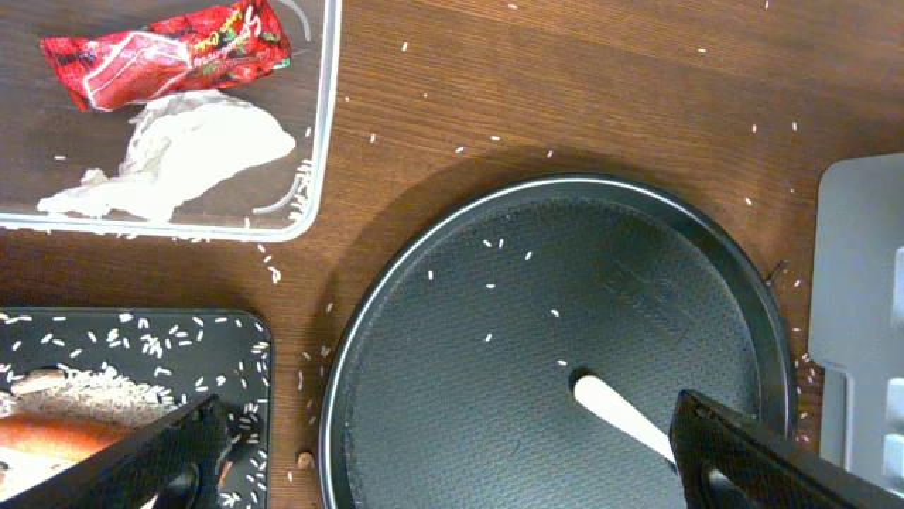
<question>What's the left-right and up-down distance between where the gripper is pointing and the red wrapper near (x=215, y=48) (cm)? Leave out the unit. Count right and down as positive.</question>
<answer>(-14.8, -6.3)</answer>
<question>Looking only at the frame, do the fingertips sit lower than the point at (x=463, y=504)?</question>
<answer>no</answer>
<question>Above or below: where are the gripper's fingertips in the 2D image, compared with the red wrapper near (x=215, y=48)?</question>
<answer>below</answer>
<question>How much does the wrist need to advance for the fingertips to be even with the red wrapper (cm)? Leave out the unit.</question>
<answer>23.9</answer>
